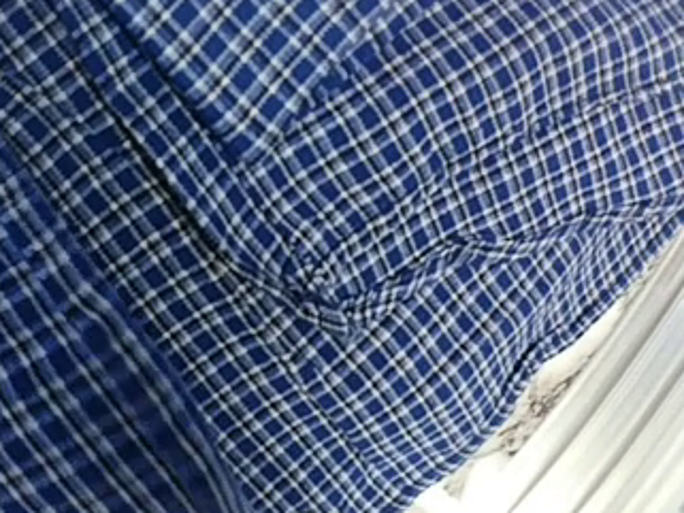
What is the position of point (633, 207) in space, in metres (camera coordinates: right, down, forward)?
(0.073, -0.011, 0.170)

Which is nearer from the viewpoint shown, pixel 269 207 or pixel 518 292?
pixel 269 207

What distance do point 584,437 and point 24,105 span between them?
182 millimetres

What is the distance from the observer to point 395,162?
14.1 cm

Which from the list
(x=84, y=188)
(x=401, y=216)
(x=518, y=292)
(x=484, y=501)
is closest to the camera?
(x=84, y=188)

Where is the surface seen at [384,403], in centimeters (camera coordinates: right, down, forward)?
(1.0, 3.2, 15.7)

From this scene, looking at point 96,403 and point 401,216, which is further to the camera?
point 401,216

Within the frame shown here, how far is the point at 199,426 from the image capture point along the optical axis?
0.457 ft

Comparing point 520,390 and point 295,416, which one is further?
point 520,390

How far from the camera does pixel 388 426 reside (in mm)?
160

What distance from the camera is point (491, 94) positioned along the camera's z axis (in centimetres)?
14.2

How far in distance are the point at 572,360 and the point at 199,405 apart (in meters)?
0.107

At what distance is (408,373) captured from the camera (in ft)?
0.519

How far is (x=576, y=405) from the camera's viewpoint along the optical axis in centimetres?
20.4

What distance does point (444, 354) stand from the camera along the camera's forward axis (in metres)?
0.162

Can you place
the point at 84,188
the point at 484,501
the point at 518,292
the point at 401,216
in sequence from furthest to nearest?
the point at 484,501, the point at 518,292, the point at 401,216, the point at 84,188

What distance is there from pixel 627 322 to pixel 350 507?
10.0cm

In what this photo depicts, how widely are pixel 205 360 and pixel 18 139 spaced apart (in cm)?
5.6

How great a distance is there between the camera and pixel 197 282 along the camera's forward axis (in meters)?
0.134

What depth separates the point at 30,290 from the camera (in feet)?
0.374

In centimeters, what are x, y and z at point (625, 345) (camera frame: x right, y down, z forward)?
(8.7, 2.8, 20.9)

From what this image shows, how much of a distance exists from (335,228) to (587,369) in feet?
0.337
